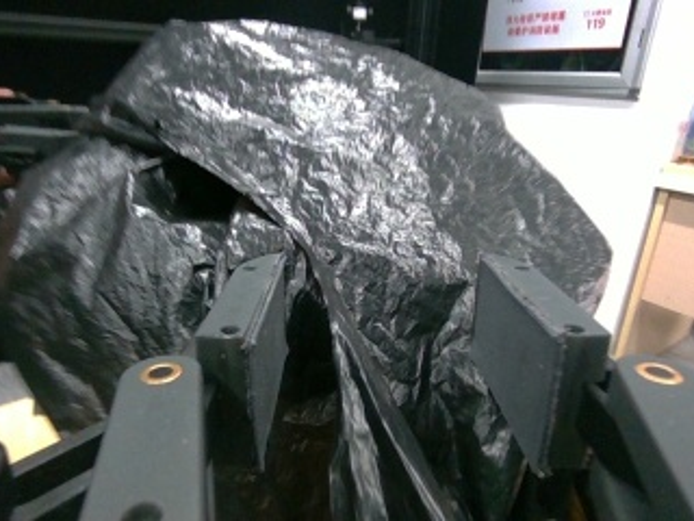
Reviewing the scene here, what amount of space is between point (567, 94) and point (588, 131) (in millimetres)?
141

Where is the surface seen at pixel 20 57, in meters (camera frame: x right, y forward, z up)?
(-0.738, 1.048, 0.459)

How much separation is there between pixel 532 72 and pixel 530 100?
0.093 metres

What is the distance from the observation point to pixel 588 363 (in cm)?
7.3

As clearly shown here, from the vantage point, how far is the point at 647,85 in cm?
133.2

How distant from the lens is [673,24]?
1260 mm

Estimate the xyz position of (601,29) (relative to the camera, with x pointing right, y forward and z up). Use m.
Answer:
(0.746, 1.375, 0.676)

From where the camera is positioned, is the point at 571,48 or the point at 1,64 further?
the point at 571,48

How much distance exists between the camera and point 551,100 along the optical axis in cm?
156.0

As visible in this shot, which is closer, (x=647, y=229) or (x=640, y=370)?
(x=640, y=370)

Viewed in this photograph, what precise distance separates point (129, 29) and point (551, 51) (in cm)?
125.3

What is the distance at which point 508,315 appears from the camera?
0.091 metres

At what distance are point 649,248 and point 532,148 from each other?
497 mm

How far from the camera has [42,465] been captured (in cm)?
6.3

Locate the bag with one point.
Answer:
(350,183)

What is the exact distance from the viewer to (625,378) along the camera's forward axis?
0.066 meters

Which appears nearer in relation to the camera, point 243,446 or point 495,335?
point 243,446

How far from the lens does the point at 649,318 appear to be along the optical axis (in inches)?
63.05
